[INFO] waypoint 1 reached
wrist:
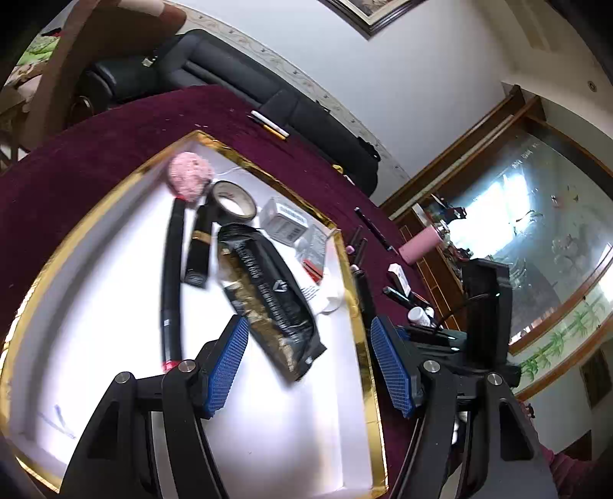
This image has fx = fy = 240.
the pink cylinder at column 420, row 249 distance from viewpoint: 64.9 cm
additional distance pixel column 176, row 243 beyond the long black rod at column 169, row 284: 2.0 cm
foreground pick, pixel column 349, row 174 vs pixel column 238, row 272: pixel column 238, row 272
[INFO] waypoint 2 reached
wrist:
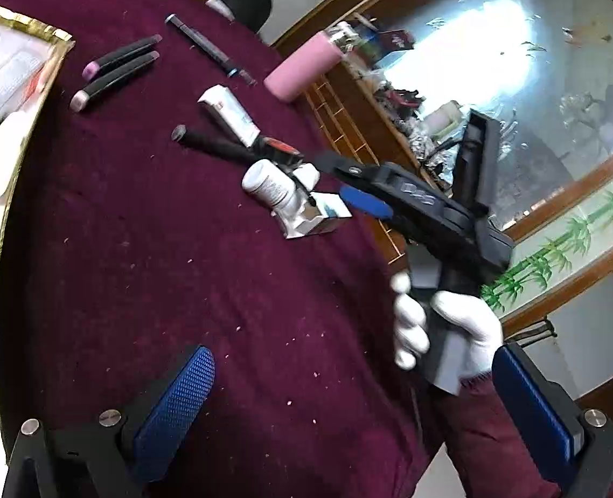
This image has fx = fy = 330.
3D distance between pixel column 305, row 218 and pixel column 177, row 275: 17.5 cm
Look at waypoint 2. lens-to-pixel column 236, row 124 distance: 35.5 cm
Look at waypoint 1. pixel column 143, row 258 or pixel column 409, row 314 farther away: pixel column 409, row 314
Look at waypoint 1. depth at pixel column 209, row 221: 18.0 cm
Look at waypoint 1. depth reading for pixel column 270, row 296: 16.3 cm
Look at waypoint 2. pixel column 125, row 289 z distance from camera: 17.8 cm
